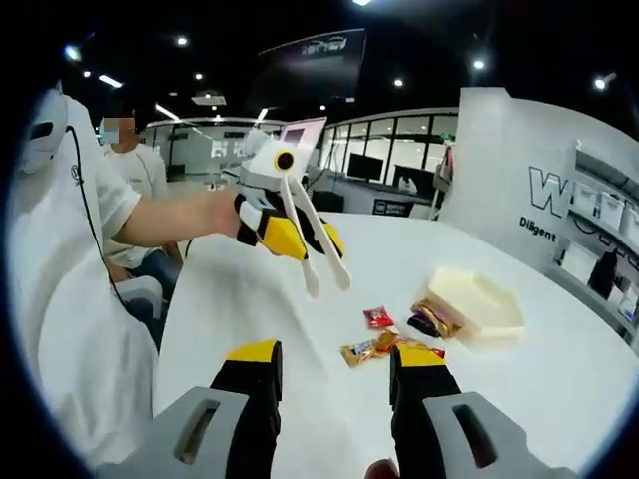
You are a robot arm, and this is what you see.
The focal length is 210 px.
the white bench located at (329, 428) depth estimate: 12 centimetres
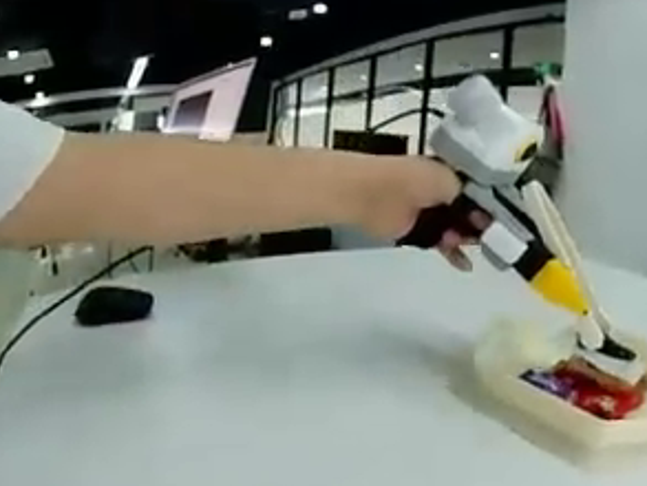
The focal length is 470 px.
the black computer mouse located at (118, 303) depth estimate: 51 centimetres
